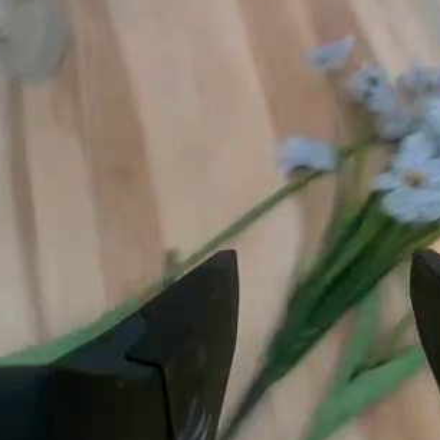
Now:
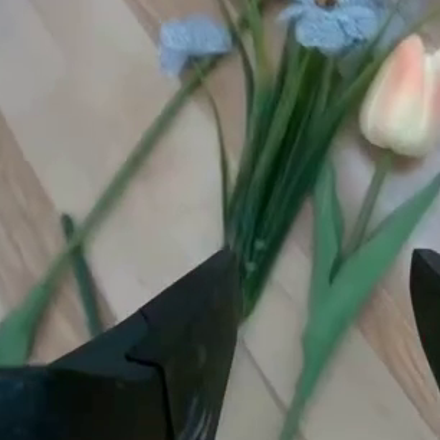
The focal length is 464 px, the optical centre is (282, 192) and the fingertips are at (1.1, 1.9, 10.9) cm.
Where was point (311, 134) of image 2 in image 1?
[369, 270]
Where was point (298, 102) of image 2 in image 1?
[369, 240]
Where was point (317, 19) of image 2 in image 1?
[401, 195]
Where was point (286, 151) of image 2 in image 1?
[347, 275]
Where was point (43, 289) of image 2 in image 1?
[137, 301]
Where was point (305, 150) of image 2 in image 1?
[361, 279]
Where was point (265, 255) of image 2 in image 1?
[307, 341]
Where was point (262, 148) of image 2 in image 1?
[332, 265]
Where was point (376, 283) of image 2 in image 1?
[380, 399]
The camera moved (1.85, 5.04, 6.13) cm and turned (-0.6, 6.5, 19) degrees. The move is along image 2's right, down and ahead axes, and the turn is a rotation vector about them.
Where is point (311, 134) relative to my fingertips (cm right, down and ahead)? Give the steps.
Same point in image 1: (369, 270)
Lens distortion: small
With the camera's turn undone = (369, 270) rotated by (0.6, -6.5, -19) degrees = (336, 240)
Parallax in y = 240 − 134 = 106 px
Pixels from centre = 240 − 192 = 48 px
Depth = (focal length × move down − pixels from centre × move ahead) / parallax = (464 × 5.04 − 48 × 6.13) / 106 = (2338.56 − 294.24) / 106 = 2044.32 / 106 = 19.3 cm
Right of the camera = (x − centre x) × depth / focal length = (311 − 282) × 19.3 / 464 = 1.2 cm
Down from the camera = (y − centre y) × depth / focal length = (134 − 192) × 19.3 / 464 = -2.4 cm
From the fingertips = (right, down, depth) − fingertips = (1.2, -2.4, 19.3) − (1.1, 1.9, 10.9) = (0.1, -4.3, 8.4) cm
Between the fingers? no
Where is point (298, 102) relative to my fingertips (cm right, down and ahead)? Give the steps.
Same point in image 1: (369, 240)
Lens distortion: small
With the camera's turn undone = (369, 240) rotated by (0.6, -6.5, -19) degrees = (326, 213)
Parallax in y = 213 − 102 = 111 px
Pixels from centre = 213 − 192 = 21 px
Depth = (focal length × move down − pixels from centre × move ahead) / parallax = (464 × 5.04 − 21 × 6.13) / 111 = (2338.56 − 128.73) / 111 = 2209.83 / 111 = 19.9 cm
Right of the camera = (x − centre x) × depth / focal length = (298 − 282) × 19.9 / 464 = 0.7 cm
Down from the camera = (y − centre y) × depth / focal length = (102 − 192) × 19.9 / 464 = -3.9 cm
From the fingertips = (right, down, depth) − fingertips = (0.7, -3.9, 19.9) − (1.1, 1.9, 10.9) = (-0.4, -5.8, 9.0) cm
Between the fingers? no
